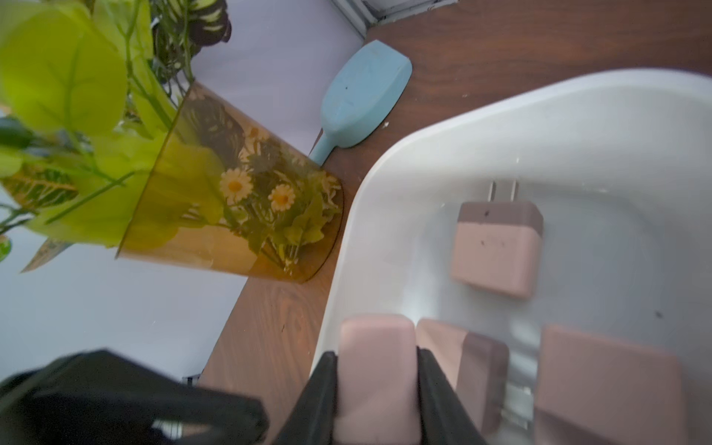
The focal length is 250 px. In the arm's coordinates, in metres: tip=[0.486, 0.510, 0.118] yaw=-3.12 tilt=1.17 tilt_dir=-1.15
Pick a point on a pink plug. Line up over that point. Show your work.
Pink plug: at (376, 405)
Spot straight below the gripper: (368, 366)
Gap right in the image ~ 0.010 m
Gap up in the image ~ -0.010 m
Image right, in the arm's axes = (cos(yaw), sin(yaw)) = (cos(-3.12), sin(-3.12)) = (-1.000, -0.022)
Image up, in the arm's axes = (-sin(yaw), cos(yaw)) = (0.022, -1.000)
Move = gap right * image right + gap up * image up = 0.010 * (-1.000, -0.022) + (-0.010) * (0.022, -1.000) = (-0.010, 0.010) m
Goal = tip + move = (0.486, 0.510) + (-0.010, 0.010) = (0.476, 0.520) m
Length of the move = sqrt((-0.010)**2 + 0.010**2) = 0.014 m
Lined up already (within 0.02 m)? 0.014 < 0.02, so yes
